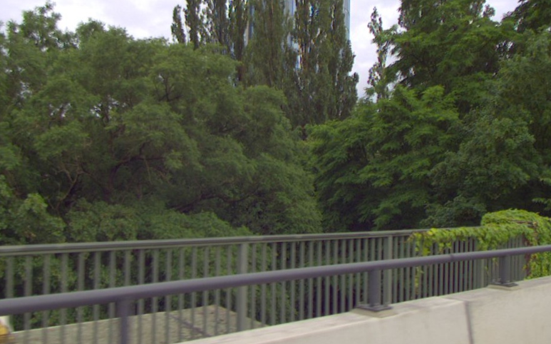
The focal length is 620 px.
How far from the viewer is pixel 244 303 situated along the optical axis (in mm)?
15237

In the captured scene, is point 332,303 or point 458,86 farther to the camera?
point 332,303

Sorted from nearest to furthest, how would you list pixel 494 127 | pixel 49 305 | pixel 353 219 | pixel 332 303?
pixel 49 305
pixel 494 127
pixel 353 219
pixel 332 303

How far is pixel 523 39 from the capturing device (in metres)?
25.1

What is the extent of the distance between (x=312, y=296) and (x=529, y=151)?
553 inches

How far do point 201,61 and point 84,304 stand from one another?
23.5ft

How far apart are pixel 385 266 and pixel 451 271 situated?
1.48 meters

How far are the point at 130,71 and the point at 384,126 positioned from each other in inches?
449

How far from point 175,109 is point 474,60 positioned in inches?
776

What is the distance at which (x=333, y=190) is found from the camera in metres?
31.4

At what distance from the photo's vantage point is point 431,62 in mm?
31792

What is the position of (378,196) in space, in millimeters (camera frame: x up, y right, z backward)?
(-1090, 4581, -29001)

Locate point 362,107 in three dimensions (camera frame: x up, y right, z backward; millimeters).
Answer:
(3016, 4113, -30925)

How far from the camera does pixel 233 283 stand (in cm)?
1510

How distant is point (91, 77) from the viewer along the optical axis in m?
17.7

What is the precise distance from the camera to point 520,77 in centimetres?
2171

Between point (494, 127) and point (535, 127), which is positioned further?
point (535, 127)

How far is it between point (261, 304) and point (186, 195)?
6.95 meters

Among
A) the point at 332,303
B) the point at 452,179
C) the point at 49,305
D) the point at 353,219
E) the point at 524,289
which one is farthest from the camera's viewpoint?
the point at 332,303

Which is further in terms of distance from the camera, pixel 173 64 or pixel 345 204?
pixel 345 204

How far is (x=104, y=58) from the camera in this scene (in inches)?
683

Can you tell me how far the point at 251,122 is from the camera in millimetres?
21218

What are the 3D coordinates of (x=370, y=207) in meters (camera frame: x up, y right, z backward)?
(-1.57, 4.17, -28.58)
